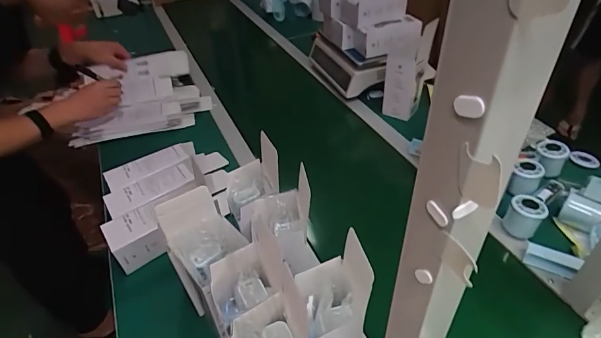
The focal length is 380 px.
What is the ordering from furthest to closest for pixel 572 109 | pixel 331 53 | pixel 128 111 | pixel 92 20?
1. pixel 572 109
2. pixel 92 20
3. pixel 331 53
4. pixel 128 111

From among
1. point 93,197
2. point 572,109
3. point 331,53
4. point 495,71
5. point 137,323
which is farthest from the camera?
point 572,109

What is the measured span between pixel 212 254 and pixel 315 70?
33.90 inches

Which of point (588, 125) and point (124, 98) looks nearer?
point (124, 98)

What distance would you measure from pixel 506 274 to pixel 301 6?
3.864 ft

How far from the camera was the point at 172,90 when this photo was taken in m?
1.071

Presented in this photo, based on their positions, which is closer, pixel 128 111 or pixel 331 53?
pixel 128 111

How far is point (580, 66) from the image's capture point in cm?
184.5

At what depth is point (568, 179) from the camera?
2.600ft

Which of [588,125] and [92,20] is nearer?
[92,20]

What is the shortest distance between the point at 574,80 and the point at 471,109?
7.078 feet

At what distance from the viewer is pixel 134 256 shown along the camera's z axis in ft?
2.174

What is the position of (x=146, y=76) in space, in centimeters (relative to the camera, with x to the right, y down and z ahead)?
(-41.5, -24.8, 103.4)

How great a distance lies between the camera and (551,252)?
0.627 m

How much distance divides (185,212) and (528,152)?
0.703 meters

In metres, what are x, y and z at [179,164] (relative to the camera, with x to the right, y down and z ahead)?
(-0.247, -0.010, 0.788)

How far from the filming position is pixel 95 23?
1.710m

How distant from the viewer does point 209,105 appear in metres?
1.112

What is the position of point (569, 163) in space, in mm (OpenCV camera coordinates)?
(560, -12, 800)

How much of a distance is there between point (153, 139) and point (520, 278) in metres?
0.896

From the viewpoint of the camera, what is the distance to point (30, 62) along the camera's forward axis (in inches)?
42.21

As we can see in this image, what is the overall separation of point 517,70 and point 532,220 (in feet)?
1.913

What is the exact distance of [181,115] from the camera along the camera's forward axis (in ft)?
3.419
